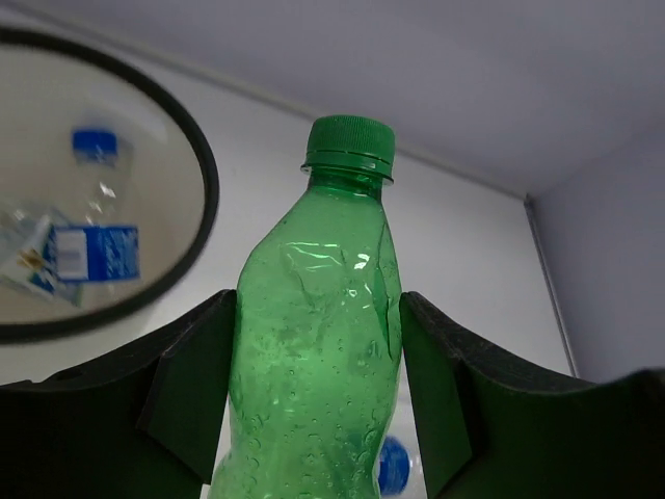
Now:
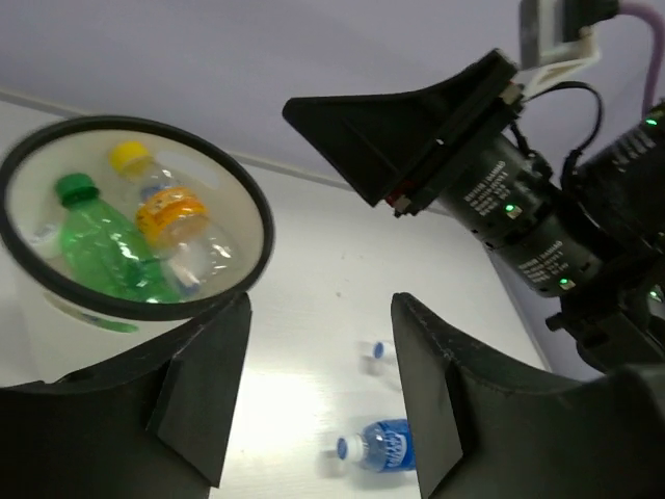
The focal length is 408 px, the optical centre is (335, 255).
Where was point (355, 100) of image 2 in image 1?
moved
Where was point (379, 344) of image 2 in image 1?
hidden
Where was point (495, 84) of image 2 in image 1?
moved
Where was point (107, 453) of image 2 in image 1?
on the gripper
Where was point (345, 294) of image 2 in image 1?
hidden
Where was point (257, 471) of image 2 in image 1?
hidden
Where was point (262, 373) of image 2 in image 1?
hidden
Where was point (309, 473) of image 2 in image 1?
hidden
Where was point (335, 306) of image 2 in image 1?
hidden
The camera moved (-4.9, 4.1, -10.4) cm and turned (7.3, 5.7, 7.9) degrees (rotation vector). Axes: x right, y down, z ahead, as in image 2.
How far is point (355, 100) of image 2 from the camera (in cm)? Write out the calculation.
Same point in image 1: it moved, so can't triangulate
Depth by eye ≈ 21.5 cm
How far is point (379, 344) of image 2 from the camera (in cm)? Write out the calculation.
Same point in image 1: hidden, so can't triangulate
Depth by eye ≈ 64.9 cm
